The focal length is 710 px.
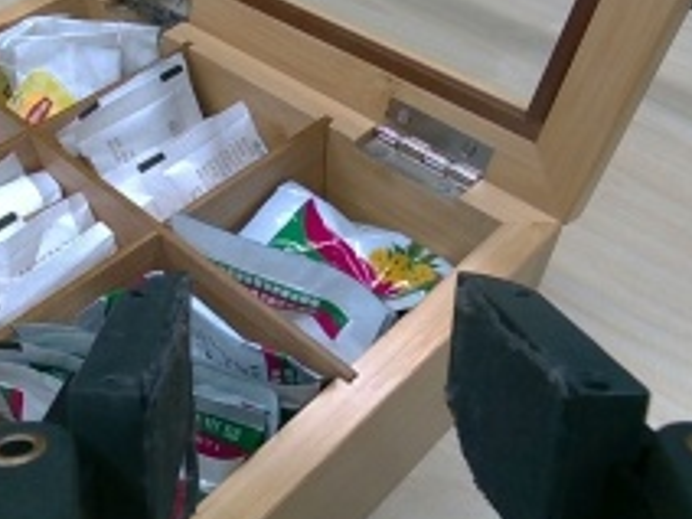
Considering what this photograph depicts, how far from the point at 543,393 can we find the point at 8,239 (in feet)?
0.573

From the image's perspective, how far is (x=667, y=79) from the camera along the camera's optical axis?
1.281 feet

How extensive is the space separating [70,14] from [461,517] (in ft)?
0.807

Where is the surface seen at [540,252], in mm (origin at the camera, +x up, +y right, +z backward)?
(2, 53, -207)

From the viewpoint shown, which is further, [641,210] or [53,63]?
[641,210]

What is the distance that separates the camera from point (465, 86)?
219 mm

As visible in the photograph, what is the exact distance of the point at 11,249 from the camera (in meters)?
0.200

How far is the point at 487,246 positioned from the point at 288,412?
0.073m

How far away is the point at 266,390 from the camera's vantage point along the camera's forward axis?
16.1 cm

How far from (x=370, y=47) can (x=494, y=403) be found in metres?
0.170

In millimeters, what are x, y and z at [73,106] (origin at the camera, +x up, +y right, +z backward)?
(52, -93, -233)

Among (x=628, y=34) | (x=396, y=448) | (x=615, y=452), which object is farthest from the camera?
(x=396, y=448)

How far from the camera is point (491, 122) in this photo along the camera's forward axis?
0.214m

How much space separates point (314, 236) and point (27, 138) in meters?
0.101

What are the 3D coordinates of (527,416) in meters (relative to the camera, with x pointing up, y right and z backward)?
(-0.017, 0.019, -0.078)

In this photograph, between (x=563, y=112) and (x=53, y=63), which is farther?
(x=53, y=63)

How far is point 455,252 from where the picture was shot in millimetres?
222

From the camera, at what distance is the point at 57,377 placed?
159 mm

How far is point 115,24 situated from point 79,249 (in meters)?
0.117

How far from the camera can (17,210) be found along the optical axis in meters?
0.219

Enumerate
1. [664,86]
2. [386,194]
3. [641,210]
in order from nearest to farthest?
[386,194]
[641,210]
[664,86]

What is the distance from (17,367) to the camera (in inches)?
6.25

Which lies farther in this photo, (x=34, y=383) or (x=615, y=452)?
(x=34, y=383)
